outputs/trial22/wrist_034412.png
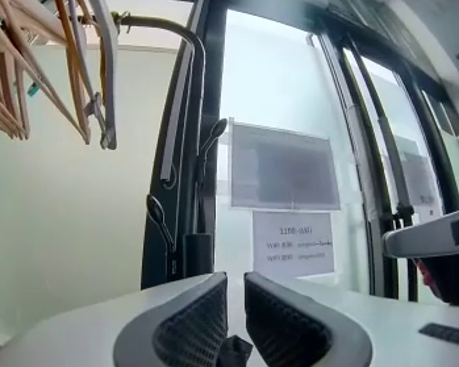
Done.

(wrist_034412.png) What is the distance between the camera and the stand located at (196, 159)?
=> The stand located at (196, 159) appears at a camera distance of 10.9 inches.
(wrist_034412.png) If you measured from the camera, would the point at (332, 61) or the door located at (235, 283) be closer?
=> Looking at the point at (332, 61) and the door located at (235, 283), the camera sits closer to the door located at (235, 283).
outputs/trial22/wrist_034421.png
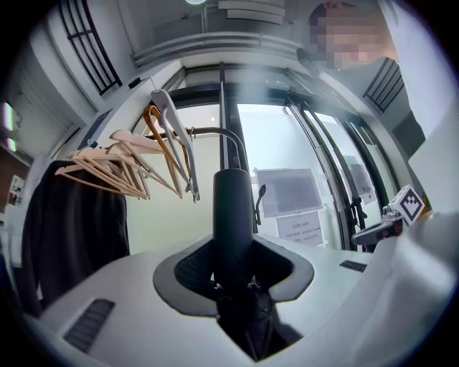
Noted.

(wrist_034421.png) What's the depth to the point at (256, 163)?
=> Judging by eye, the point at (256, 163) is 27.6 inches from the camera.
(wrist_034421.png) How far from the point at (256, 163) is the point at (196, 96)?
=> Measured point to point, the point at (196, 96) and the point at (256, 163) are 41.6 inches apart.
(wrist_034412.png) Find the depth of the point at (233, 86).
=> In camera coordinates, the point at (233, 86) has a depth of 28.9 inches.
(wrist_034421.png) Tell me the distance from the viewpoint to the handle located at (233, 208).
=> The picture puts the handle located at (233, 208) at a depth of 3.6 inches.
